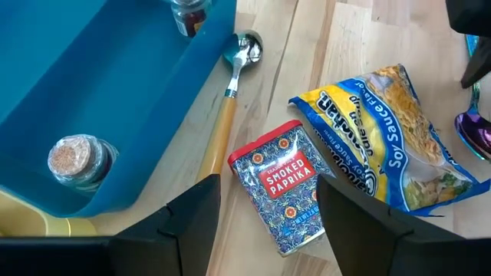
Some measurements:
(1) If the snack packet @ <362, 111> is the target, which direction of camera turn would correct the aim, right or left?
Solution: Right
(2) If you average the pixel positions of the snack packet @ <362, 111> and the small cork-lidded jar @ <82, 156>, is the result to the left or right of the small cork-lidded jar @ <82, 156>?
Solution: Right
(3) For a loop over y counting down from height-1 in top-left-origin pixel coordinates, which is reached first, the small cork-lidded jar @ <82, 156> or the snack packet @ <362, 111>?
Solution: The small cork-lidded jar
